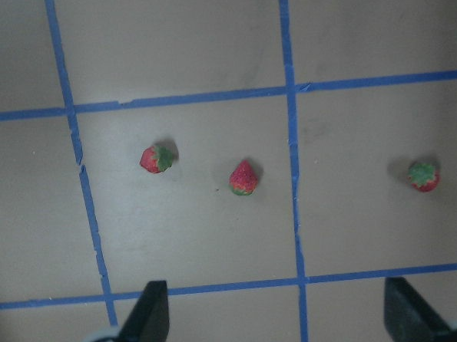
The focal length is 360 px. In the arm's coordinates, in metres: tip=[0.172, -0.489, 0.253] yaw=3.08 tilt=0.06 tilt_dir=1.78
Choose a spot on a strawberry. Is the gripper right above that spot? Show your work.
Strawberry: pixel (243, 181)
Where the gripper would land: (255, 174)
Offset right in the picture ~ -0.015 m
Offset up in the picture ~ -0.005 m
Picture right, in the arm's axes = (cos(yaw), sin(yaw)) = (cos(3.08), sin(3.08)) = (-0.998, 0.062)
Picture up, in the arm's axes = (-sin(yaw), cos(yaw)) = (-0.062, -0.998)
Move = offset right * picture right + offset up * picture up = -0.015 * (-0.998, 0.062) + (-0.005) * (-0.062, -0.998) = (0.015, 0.004) m
Goal = tip + move = (0.172, -0.489) + (0.015, 0.004) = (0.187, -0.485) m
Distance to move = sqrt(0.015**2 + 0.004**2) = 0.016 m
Lined up (within 0.02 m)? 0.016 < 0.02, so yes
